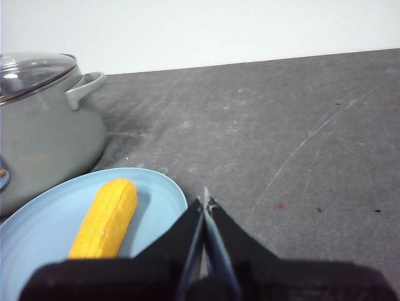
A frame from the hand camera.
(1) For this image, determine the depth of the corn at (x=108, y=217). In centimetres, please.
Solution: 26.2
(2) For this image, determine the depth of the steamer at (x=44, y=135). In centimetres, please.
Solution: 31.7
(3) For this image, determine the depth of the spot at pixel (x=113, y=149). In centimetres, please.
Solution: 44.9
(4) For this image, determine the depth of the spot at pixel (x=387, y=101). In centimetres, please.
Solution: 44.0
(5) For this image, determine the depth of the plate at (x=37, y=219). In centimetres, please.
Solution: 31.4
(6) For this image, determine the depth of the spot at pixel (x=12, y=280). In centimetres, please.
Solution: 25.7
